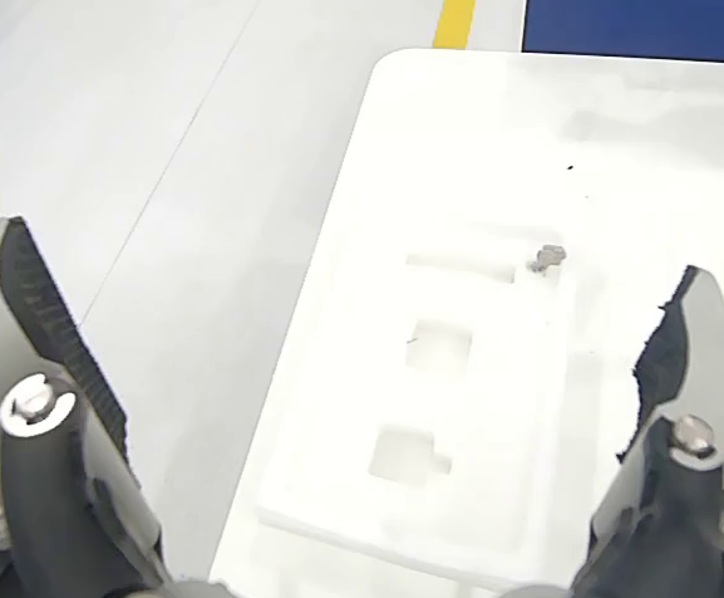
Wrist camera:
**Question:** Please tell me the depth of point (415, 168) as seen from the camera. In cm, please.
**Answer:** 64.1

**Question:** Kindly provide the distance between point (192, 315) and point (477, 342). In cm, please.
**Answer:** 92.0

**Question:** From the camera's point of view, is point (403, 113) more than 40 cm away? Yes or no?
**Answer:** yes

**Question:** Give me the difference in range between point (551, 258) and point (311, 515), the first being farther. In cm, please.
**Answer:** 8.1

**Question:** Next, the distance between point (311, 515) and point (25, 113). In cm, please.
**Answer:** 175.1

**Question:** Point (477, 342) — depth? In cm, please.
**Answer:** 48.9

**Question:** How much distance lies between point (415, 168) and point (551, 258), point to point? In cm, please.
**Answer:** 19.6

